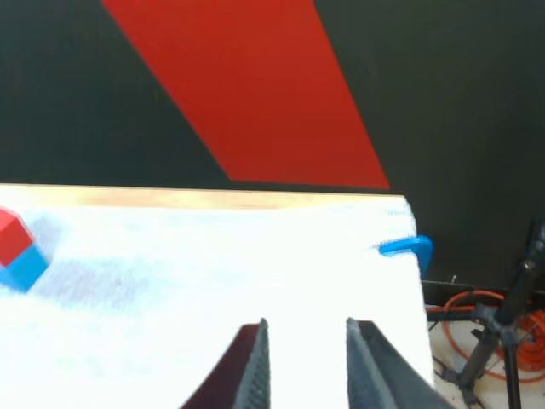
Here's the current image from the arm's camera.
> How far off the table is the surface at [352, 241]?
It's 0.0 cm up.
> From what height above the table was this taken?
The camera is at 45.9 cm.
